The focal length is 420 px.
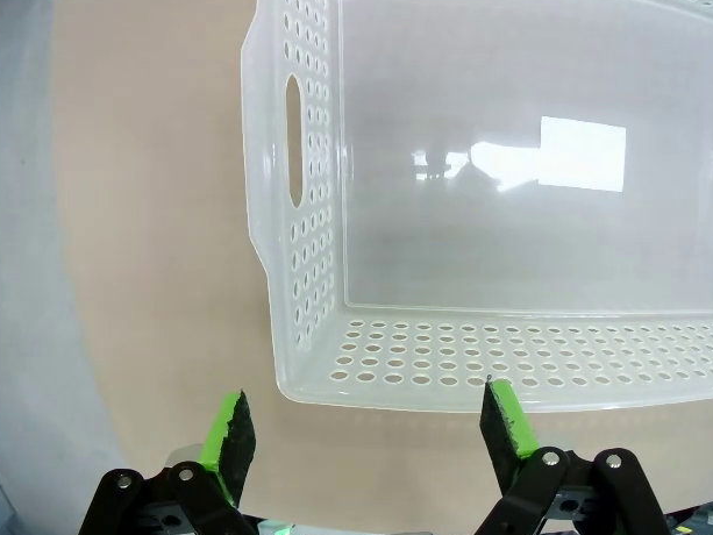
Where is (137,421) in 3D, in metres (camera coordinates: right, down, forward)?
(-0.180, 0.127, 0.299)

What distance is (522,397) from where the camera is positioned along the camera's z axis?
161 mm

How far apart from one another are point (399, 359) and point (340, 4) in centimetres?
18.1

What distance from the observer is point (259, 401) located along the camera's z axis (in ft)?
0.881

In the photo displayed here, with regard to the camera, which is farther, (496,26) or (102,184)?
(102,184)

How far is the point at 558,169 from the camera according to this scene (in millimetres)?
197

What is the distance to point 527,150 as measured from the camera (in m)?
0.197

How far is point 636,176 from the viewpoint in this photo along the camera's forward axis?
18.9cm

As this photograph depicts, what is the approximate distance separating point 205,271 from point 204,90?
0.356 ft

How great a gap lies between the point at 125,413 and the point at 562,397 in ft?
1.052

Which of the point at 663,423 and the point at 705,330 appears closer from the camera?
the point at 705,330

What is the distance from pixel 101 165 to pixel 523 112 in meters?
0.258

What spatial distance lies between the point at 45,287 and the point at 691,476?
23.11 inches

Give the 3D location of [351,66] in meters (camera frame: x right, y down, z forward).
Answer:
(-0.002, -0.102, 0.199)

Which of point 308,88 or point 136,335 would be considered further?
point 136,335

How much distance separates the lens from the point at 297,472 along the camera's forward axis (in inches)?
11.12

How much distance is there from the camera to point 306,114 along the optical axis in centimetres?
16.9

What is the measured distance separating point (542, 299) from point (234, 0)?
240mm

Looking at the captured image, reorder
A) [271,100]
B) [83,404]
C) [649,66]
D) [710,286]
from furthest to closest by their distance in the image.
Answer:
[83,404], [710,286], [649,66], [271,100]

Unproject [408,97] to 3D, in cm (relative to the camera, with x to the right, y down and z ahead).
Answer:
(2.6, -8.6, 19.9)

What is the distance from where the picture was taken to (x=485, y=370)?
0.179 meters

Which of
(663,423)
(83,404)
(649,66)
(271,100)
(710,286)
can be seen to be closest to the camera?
(271,100)

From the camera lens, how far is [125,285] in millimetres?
262
